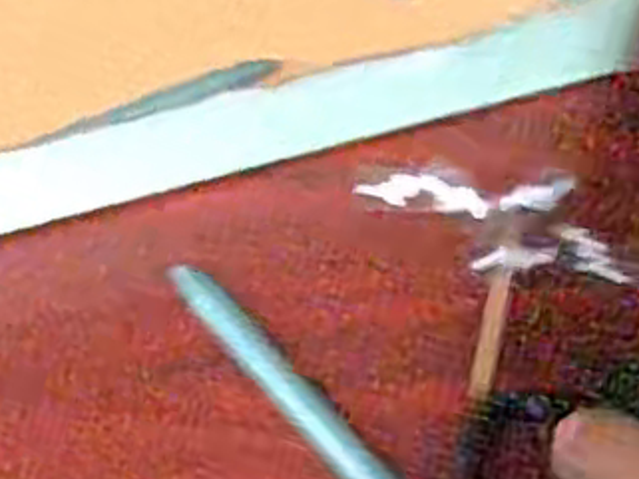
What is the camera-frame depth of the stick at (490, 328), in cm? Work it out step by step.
Edges: (502, 273), (477, 401)
Physical span across the view ≈ 4.0 cm
Apparent span = √((502 − 477)² + (401 − 273)²) = 130 px
Focal length ≈ 1290 px
Depth = focal length × physical span / apparent span = 1290 × 4.0 / 130 = 39.7 cm
